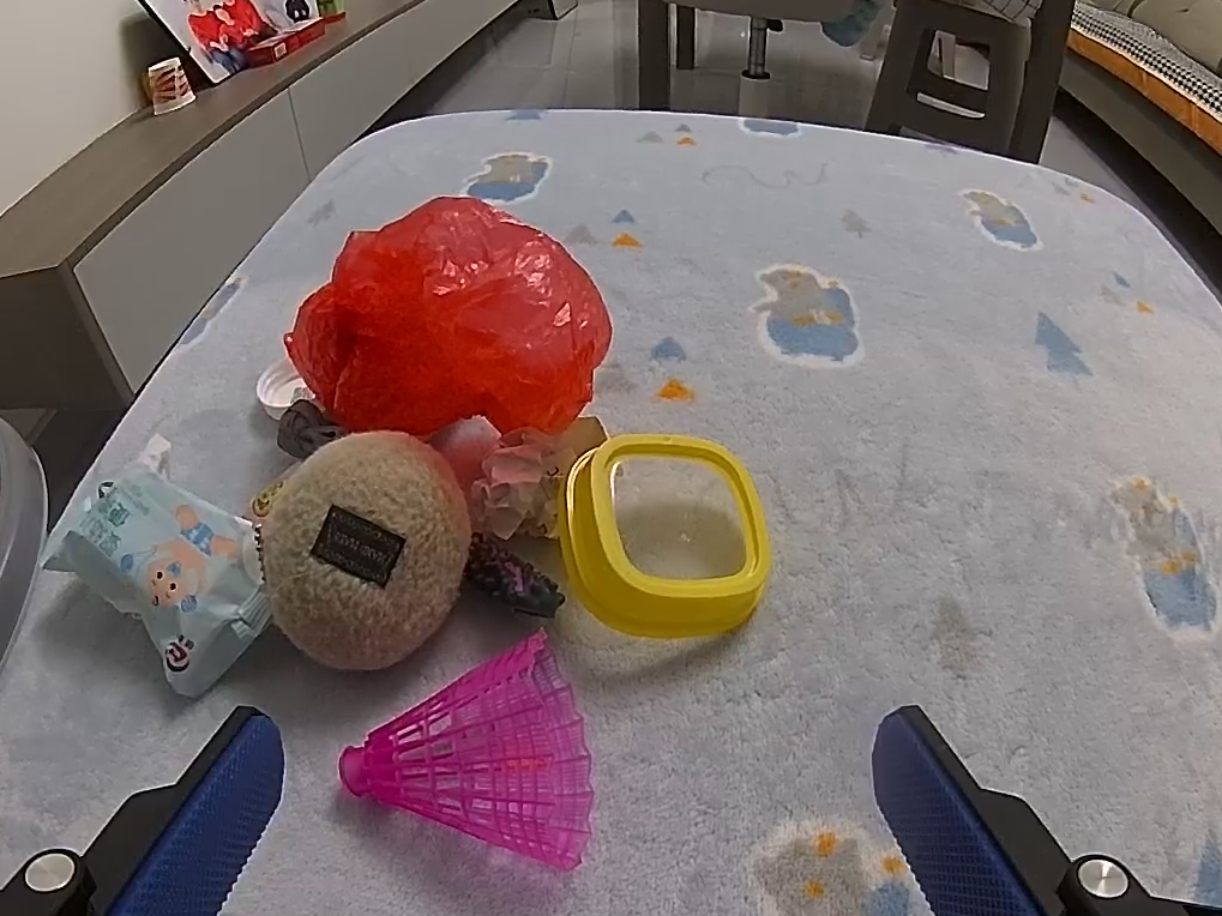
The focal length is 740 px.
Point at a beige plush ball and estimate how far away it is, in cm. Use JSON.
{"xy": [365, 536], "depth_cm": 20.9}
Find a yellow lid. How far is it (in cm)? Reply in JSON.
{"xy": [631, 601], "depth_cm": 22.0}
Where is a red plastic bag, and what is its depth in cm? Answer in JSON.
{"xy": [444, 314], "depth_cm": 21.4}
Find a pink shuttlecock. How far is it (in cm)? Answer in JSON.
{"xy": [491, 758], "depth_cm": 20.3}
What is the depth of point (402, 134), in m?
0.534
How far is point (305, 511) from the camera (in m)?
0.207
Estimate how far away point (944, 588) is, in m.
0.246
